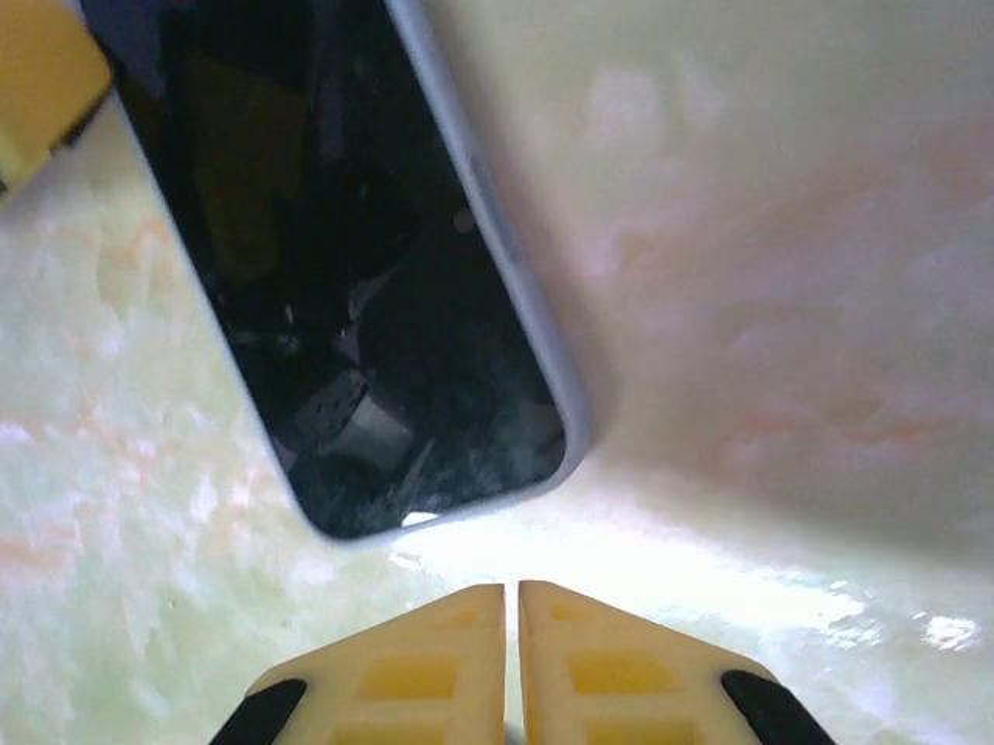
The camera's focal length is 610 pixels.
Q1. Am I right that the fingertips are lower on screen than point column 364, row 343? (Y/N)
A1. Y.

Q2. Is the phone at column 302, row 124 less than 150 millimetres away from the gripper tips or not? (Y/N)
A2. Y.

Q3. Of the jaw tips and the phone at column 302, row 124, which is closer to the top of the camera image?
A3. The phone at column 302, row 124.

